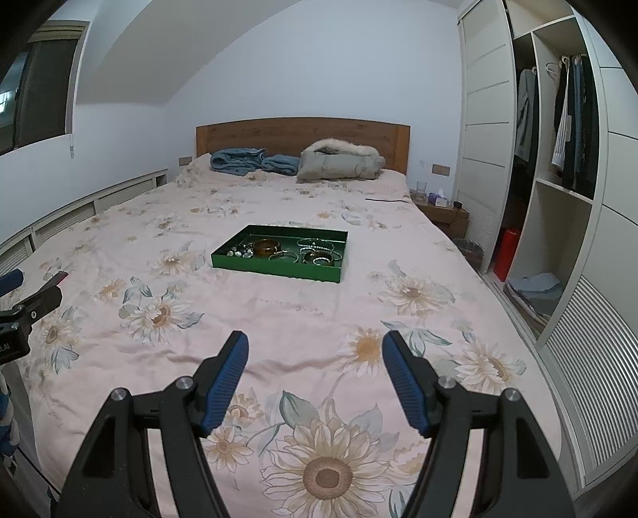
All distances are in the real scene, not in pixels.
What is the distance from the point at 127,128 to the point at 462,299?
2.510 metres

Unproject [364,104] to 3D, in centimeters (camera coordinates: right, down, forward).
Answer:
(38.3, -130.4, 161.2)

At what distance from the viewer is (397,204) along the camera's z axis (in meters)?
1.147

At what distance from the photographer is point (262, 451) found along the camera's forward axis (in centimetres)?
20.4

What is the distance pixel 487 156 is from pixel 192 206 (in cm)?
184.6

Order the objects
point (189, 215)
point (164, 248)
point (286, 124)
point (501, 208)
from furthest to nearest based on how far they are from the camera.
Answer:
point (286, 124), point (501, 208), point (189, 215), point (164, 248)

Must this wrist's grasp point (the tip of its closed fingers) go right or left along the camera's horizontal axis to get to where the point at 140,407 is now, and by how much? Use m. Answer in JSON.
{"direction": "left", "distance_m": 0.061}

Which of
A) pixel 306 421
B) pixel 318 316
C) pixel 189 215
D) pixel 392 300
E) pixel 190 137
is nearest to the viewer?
pixel 306 421

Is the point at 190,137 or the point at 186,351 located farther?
the point at 190,137

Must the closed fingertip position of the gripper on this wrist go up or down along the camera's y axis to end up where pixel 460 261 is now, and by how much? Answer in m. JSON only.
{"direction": "up", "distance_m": 0.056}

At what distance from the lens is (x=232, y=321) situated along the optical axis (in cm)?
38.4

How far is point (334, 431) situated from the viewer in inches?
9.00

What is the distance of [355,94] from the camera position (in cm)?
158.2

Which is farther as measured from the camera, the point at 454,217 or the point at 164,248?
the point at 454,217

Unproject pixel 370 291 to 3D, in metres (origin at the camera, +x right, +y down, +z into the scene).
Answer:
(0.106, 0.045, 0.469)

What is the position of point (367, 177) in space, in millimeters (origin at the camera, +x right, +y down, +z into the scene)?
(318, -569, 1437)

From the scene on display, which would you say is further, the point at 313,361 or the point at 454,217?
the point at 454,217

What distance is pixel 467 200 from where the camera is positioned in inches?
63.84

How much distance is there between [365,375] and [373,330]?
0.299 feet

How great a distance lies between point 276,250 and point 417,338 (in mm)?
402

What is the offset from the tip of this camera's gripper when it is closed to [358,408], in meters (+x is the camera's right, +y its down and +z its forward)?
(0.049, 0.130, 0.125)

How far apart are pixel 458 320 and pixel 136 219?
122.9 centimetres

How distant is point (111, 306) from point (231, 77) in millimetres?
2191

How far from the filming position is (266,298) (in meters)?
0.445

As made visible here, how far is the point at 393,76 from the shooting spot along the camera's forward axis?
4.774ft

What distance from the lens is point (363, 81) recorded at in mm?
1520

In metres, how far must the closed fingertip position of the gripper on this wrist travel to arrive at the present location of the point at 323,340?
0.238
